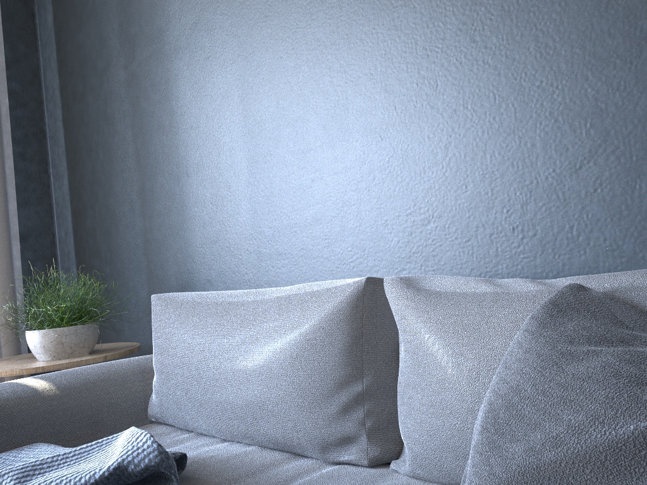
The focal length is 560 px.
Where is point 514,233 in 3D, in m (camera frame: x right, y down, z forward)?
(0.42, -0.04, 1.24)

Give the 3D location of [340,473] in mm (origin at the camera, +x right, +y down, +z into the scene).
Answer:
(33, 433, 1093)

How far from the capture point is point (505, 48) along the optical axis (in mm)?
1230

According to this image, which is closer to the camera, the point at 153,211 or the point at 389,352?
the point at 389,352

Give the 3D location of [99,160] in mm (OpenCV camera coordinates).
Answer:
(-1019, -413, 2548)

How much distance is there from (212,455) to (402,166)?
83 centimetres

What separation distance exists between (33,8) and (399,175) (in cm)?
252

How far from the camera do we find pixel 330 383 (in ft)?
3.78

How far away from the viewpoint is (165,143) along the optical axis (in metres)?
2.17

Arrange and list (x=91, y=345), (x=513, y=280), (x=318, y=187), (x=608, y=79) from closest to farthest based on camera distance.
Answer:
(x=513, y=280) → (x=608, y=79) → (x=318, y=187) → (x=91, y=345)

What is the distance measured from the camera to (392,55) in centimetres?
143

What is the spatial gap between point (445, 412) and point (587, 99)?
0.69m

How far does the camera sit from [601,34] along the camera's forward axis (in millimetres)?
1099

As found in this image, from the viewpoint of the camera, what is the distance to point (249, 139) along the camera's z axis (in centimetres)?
183

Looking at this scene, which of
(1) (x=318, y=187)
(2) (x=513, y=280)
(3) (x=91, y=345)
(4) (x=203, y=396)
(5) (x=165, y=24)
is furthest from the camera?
(5) (x=165, y=24)

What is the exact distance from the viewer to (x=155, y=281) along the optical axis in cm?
227

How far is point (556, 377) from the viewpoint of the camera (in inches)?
24.1

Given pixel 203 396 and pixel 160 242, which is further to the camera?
pixel 160 242

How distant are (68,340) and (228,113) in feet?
3.08

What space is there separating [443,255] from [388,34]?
587 mm

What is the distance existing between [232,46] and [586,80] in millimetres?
1164

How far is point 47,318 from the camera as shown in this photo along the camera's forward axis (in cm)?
179

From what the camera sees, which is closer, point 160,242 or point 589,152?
point 589,152
